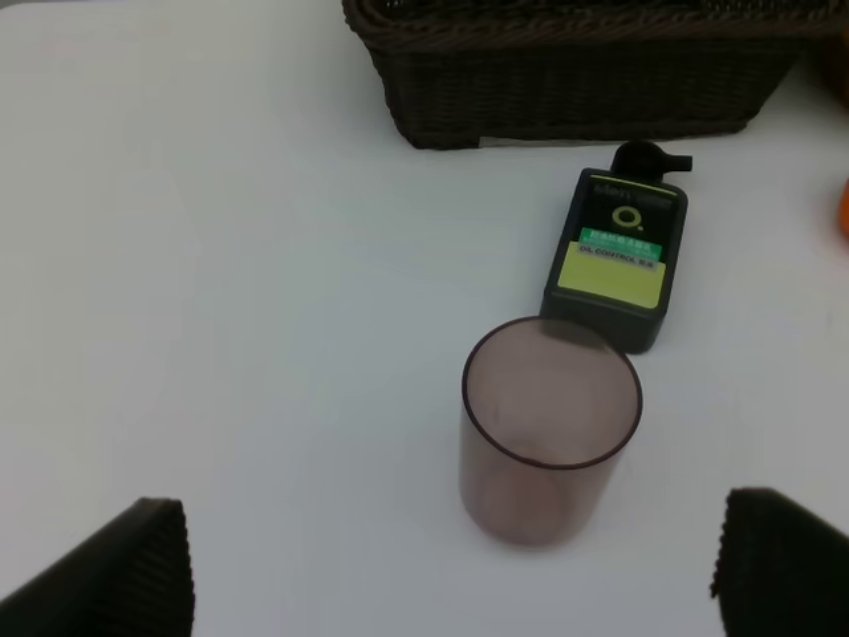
Q1. fingertips—the dark green bottle distance? Round it. Reply in plain English.
A1. The distance from the fingertips to the dark green bottle is 0.33 metres.

Q2. Any cup in view?
A2. yes

Q3. For alignment with the dark basket seen at (584,73), what lateral step should the arm take? Round it. Reply in plain English.
A3. With respect to the gripper tips, the lateral displacement of the dark basket seen at (584,73) is 0.09 metres to the right.

